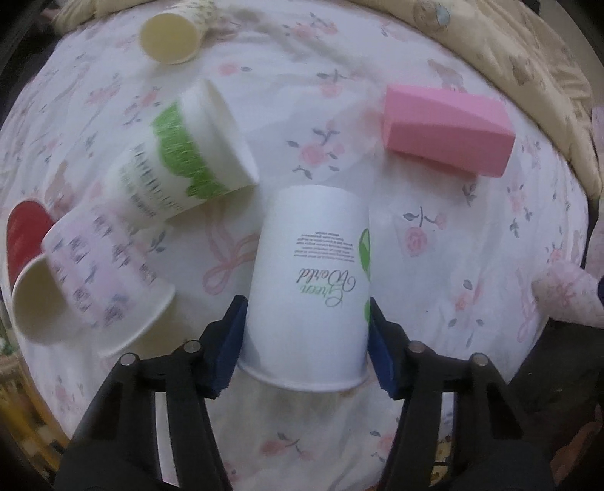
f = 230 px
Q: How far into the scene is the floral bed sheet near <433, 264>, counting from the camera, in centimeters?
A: 15.6cm.
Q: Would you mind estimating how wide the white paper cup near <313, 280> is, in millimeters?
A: 51mm.
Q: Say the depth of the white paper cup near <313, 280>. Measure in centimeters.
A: 8.7cm.
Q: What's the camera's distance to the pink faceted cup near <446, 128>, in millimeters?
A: 120mm.
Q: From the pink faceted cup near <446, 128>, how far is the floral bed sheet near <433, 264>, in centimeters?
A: 9.9cm.
